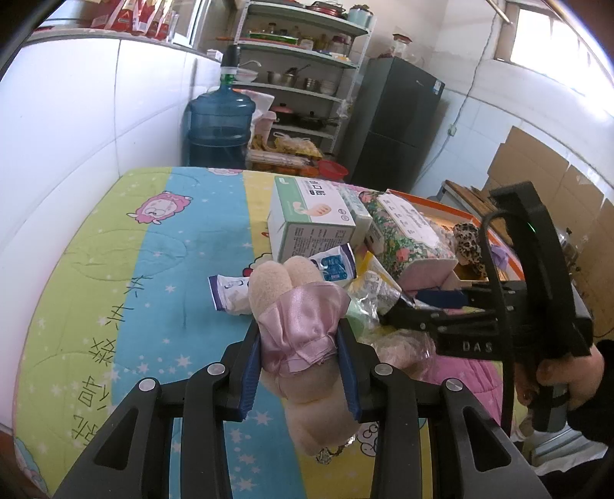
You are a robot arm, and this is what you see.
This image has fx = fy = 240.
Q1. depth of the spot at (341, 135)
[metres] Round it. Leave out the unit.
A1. 2.07

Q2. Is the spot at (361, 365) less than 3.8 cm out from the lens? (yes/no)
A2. no

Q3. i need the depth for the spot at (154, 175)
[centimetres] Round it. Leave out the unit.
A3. 33

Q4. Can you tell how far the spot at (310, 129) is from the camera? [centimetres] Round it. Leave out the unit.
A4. 182

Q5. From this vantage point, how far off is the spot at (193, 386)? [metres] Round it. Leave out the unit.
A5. 0.06

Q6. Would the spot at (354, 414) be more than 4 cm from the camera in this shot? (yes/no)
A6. yes

